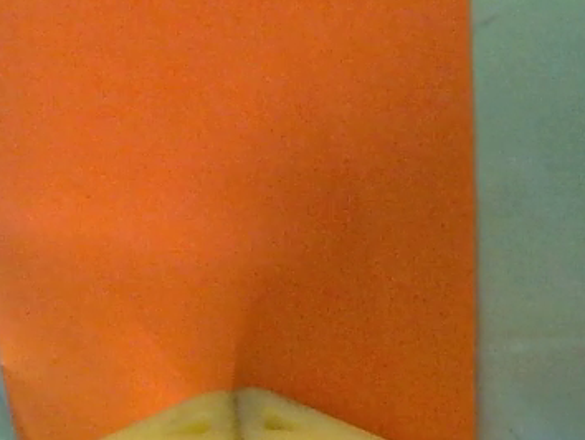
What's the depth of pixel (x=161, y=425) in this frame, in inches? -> It's roughly 3.1 in from the lens.
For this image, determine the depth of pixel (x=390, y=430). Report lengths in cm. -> It's roughly 8.2 cm from the lens.
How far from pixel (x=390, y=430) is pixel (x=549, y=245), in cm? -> About 3.2 cm.
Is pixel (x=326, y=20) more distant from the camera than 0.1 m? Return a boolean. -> False
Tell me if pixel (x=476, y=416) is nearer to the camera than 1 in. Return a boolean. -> False
